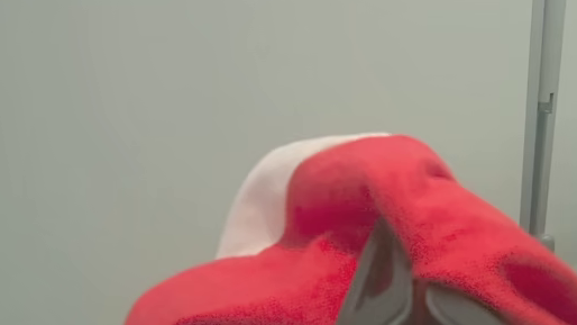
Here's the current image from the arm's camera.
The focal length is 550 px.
Estimate the camera's range to pixel (339, 164). Answer in cm.

9.8

Estimate the camera's range to pixel (479, 72). Answer in cm.

77.9

Estimate the camera's range to pixel (274, 193). Answer in cm.

11.9

